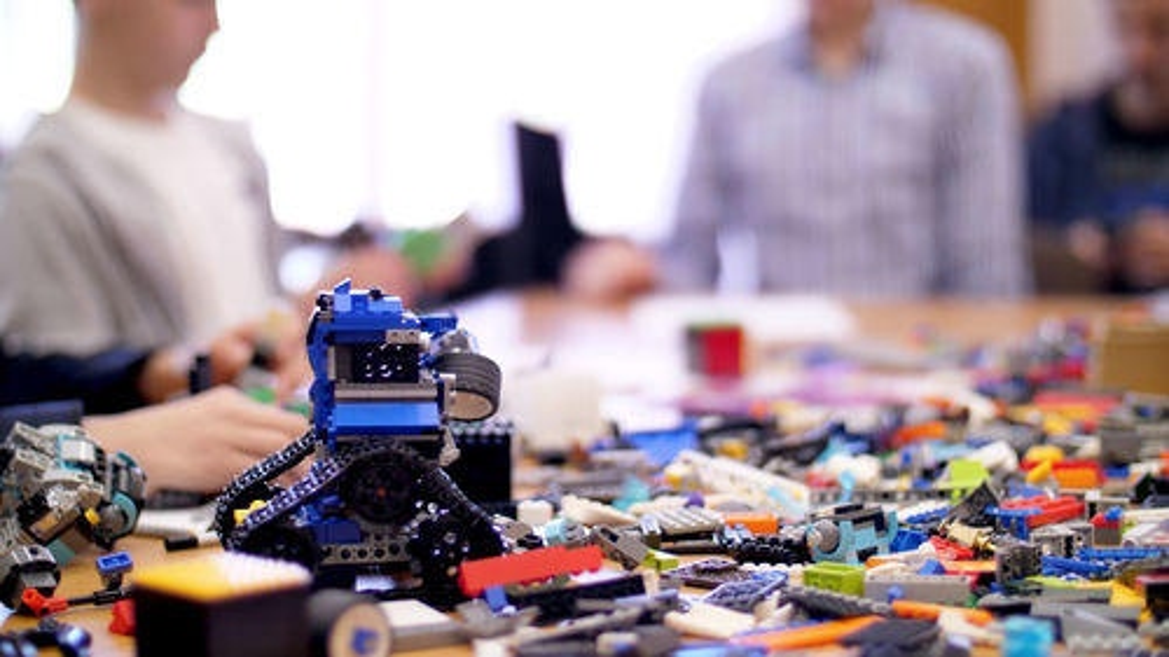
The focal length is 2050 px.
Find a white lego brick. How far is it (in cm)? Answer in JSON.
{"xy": [746, 482], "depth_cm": 118.4}
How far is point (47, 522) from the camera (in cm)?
101.9
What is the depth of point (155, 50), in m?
1.564
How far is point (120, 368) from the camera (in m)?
1.436
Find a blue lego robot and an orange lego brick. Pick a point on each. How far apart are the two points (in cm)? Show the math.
Blue lego robot: at (375, 454), depth ≈ 93.4 cm
Orange lego brick: at (807, 634), depth ≈ 90.4 cm
Gap across the image ≈ 20.9 cm
Depth gap = 93.4 - 90.4 = 3.0 cm
Total distance = √(gap across the image² + depth gap²) = √(20.9² + 3.0²) = 21.1 cm
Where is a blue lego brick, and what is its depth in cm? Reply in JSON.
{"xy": [386, 419], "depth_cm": 93.9}
